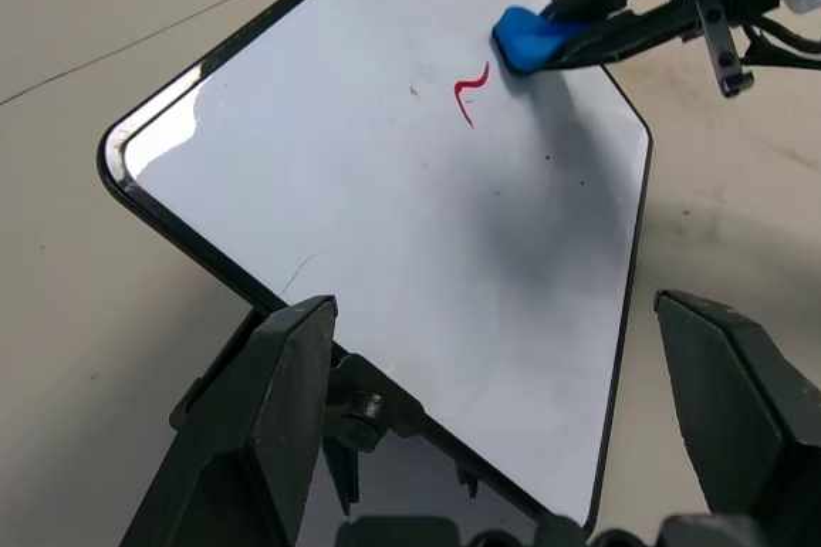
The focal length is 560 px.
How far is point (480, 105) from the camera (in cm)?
24.3
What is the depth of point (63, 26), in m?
0.408
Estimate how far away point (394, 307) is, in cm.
17.4
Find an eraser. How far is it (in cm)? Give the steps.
Location: (529, 40)
Opposite edges: (513, 5), (556, 53)
Size in pixels = sqrt((556 - 513)^2 + (53 - 5)^2) = 64 px
Actual size: about 3.3 cm
Depth = focal length * actual size / size in pixels = 560 * 3.3 / 64 = 28.9 cm
